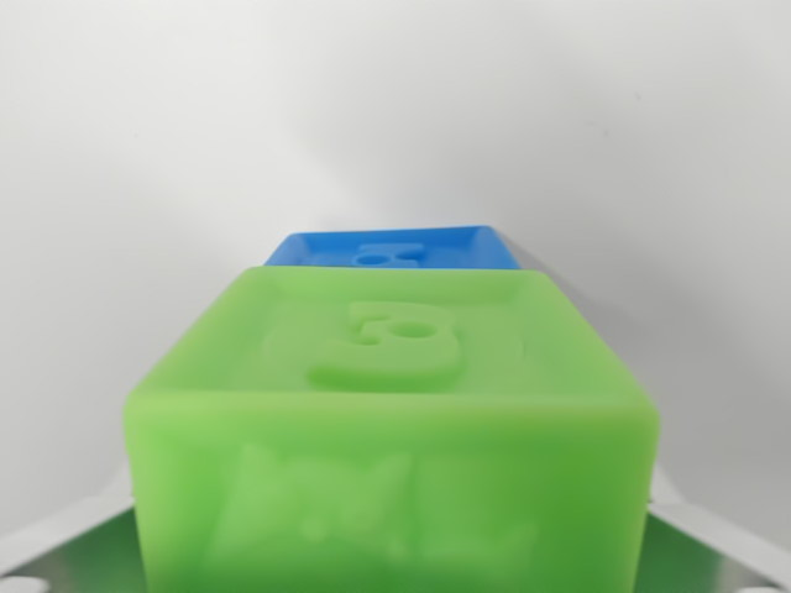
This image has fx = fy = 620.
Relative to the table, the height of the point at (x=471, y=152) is 0 cm.
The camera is 16 cm above the table.
